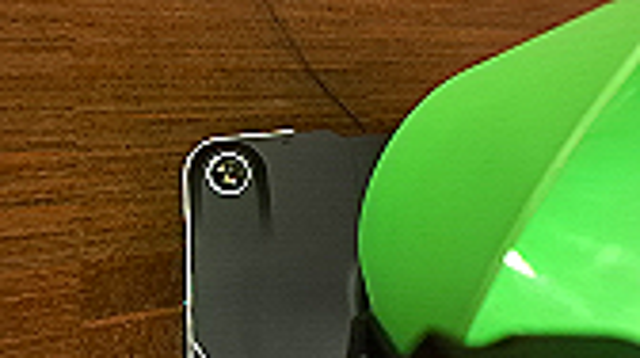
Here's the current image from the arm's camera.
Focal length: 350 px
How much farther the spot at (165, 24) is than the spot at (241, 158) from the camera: 22.7 centimetres.
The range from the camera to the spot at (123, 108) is 62.5 centimetres.
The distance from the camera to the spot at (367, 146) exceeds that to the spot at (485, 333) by 44.5 centimetres.
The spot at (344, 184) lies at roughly 48.4 centimetres from the camera.
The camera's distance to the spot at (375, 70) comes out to 79.1 centimetres.
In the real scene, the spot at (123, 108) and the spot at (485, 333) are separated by 66.4 centimetres, point to point.
